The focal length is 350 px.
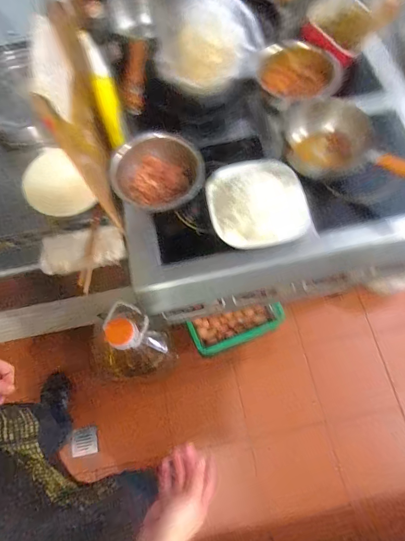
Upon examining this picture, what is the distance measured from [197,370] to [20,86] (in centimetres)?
125.6

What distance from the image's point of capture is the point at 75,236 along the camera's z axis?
83.6 cm

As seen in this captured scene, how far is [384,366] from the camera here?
1508mm

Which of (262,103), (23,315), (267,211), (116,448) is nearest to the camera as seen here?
(267,211)

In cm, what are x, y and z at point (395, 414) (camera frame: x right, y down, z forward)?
(79.8, 59.3, 145.9)

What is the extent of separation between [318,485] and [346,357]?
0.522m

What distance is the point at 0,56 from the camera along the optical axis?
1.081 m

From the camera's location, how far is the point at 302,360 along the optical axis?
1587mm

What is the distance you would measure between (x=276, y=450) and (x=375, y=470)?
41.1 cm

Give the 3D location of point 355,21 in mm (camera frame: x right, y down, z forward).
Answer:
(388, -629, 873)

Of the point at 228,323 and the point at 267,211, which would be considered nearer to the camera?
the point at 267,211

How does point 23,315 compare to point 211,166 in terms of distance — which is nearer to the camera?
point 211,166

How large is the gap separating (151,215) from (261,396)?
1.045 m

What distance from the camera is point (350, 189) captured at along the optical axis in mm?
851

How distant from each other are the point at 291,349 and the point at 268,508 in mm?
608

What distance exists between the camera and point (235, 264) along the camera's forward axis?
2.625ft

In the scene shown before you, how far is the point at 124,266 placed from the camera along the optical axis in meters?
1.023

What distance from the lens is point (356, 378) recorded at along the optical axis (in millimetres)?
1536

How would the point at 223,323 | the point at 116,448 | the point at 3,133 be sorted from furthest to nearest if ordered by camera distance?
the point at 116,448 > the point at 223,323 > the point at 3,133

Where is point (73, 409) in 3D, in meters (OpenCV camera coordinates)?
(-0.563, 0.605, 1.534)

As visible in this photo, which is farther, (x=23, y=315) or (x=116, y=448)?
(x=116, y=448)

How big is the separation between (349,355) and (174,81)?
52.11 inches

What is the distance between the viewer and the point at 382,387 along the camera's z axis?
4.930 ft
